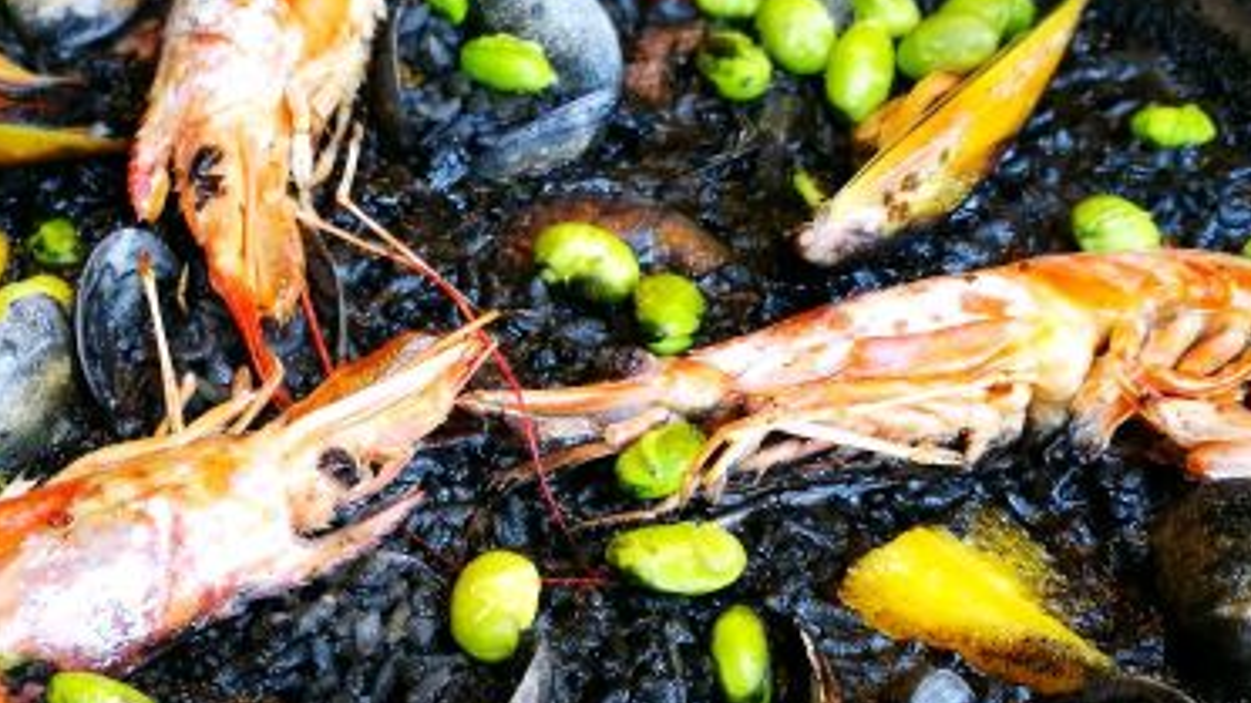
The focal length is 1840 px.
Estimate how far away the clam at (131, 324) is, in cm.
27.3
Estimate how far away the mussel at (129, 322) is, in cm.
27.3
